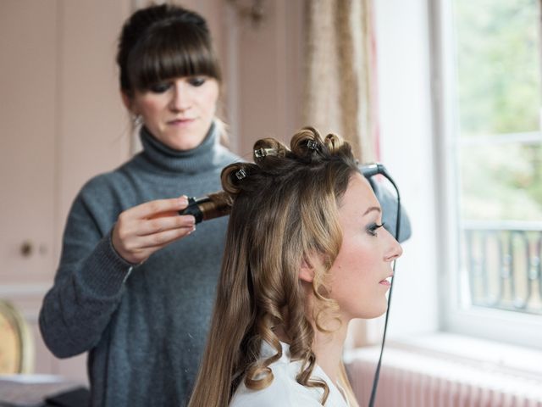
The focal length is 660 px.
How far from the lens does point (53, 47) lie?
324cm

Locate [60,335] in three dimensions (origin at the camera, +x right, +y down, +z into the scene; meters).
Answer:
(-0.42, 0.26, 1.33)

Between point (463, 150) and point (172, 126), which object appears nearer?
point (172, 126)

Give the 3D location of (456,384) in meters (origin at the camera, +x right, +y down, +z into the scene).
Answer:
(0.57, 0.56, 2.03)

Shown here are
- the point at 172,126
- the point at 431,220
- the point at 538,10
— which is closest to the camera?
the point at 172,126

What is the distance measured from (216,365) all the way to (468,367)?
1330mm

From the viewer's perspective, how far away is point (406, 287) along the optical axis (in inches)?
103

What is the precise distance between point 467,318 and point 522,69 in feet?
3.45

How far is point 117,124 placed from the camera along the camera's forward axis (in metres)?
3.32

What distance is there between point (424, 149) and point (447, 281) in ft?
1.79

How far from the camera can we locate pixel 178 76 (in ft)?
4.56

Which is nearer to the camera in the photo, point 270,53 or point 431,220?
point 431,220

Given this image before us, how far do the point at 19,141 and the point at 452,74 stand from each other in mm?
2027

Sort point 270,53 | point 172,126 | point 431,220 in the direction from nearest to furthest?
point 172,126, point 431,220, point 270,53

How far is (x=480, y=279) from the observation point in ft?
9.21

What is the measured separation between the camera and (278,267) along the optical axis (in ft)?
3.45

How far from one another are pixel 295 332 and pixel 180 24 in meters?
0.74

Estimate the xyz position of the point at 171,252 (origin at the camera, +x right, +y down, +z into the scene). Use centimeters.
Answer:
(-22, 11, 146)

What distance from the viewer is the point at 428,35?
2.71 metres

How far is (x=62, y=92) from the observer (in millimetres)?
3248

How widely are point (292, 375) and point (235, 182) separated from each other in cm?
34

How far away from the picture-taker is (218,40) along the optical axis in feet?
11.3

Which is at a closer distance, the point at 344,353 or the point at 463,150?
the point at 344,353
